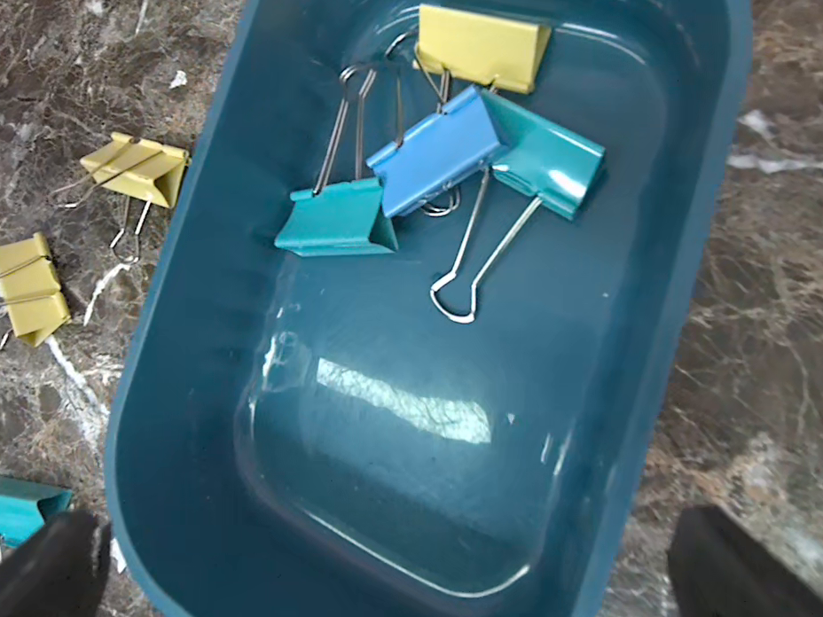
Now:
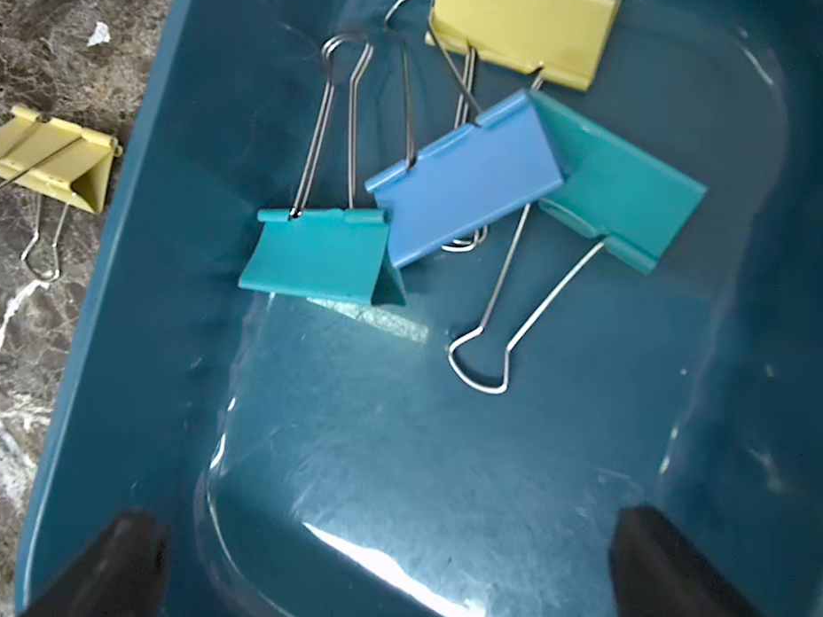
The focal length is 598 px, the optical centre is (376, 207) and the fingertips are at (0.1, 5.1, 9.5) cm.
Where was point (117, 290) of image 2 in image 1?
[182, 250]
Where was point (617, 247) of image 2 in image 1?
[549, 201]
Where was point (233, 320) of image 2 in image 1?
[270, 276]
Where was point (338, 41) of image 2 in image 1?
[351, 70]
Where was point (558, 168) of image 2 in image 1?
[498, 139]
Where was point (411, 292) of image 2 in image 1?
[403, 246]
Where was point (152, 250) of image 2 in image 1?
[210, 219]
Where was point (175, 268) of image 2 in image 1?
[226, 233]
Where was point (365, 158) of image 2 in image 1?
[369, 150]
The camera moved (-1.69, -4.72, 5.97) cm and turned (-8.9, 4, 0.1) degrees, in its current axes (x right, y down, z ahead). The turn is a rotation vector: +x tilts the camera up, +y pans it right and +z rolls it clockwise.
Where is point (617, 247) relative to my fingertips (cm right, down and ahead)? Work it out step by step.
Match in image 1: (549, 201)
Lens distortion: small
Corrected for the turn = (549, 201) rotated by (8.9, -4, -0.1) degrees = (506, 108)
Disparity in y = 108 − 247 = -139 px
Pixels from centre = 108 − 207 = -99 px
Depth = (focal length × move down − pixels from centre × move ahead) ÷ disparity = (598 × (-4.72) − (-99) × 5.97) ÷ (-139) = (-2822.56 − (-591.03)) ÷ (-139) = -2231.53 ÷ (-139) = 16.1 cm
Right of the camera = (x − centre x) × depth ÷ focal length = (617 − 376) × 16.1 ÷ 598 = 6.5 cm
Down from the camera = (y − centre y) × depth ÷ focal length = (247 − 207) × 16.1 ÷ 598 = 1.1 cm
From the fingertips = (right, down, depth) − fingertips = (6.5, 1.1, 16.1) − (0.1, 5.1, 9.5) = (6.4, -4.0, 6.6) cm
Is that point where the fingertips would close? no
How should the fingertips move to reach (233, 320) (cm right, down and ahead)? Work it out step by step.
Match in image 1: (270, 276)
Lens distortion: small
Corrected for the turn = (270, 276) rotated by (8.9, -4, -0.1) degrees = (227, 183)
Disparity in y = 183 − 320 = -137 px
Pixels from centre = 183 − 207 = -24 px
Depth = (focal length × move down − pixels from centre × move ahead) ÷ disparity = (598 × (-4.72) − (-24) × 5.97) ÷ (-137) = (-2822.56 − (-143.28)) ÷ (-137) = -2679.28 ÷ (-137) = 19.6 cm
Right of the camera ≈ -4.7 cm
Down from the camera ≈ 3.5 cm
From the fingertips = (right, down, depth) − fingertips = (-4.7, 3.5, 19.6) − (0.1, 5.1, 9.5) = (-4.8, -1.6, 10.1) cm
Is that point where the fingertips would close? no
